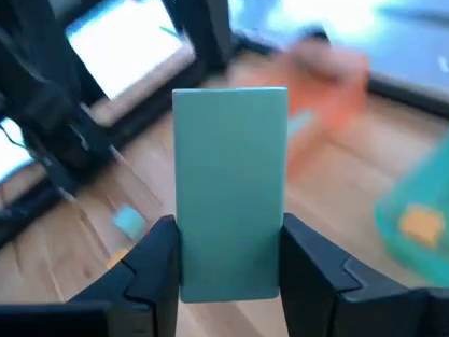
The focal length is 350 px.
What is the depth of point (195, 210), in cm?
9.7
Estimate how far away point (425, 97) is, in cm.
42.6
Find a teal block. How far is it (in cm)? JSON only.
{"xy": [229, 193], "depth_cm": 9.6}
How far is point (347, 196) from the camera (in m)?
0.401
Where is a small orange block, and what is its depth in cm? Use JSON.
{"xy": [421, 225], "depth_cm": 32.2}
